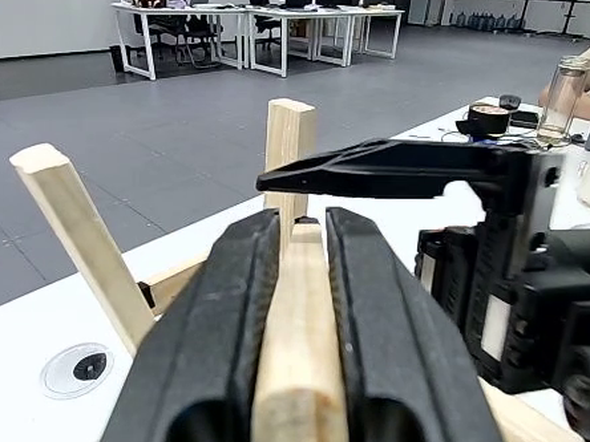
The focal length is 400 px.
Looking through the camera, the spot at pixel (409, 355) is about 5.9 centimeters away.
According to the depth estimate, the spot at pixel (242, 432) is 6.0 centimeters from the camera.
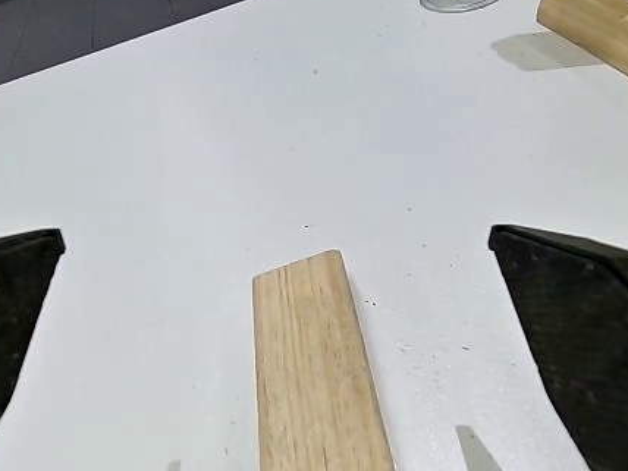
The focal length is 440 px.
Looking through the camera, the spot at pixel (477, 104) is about 25.3 centimeters away.
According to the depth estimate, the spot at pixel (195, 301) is 19.7 centimeters from the camera.
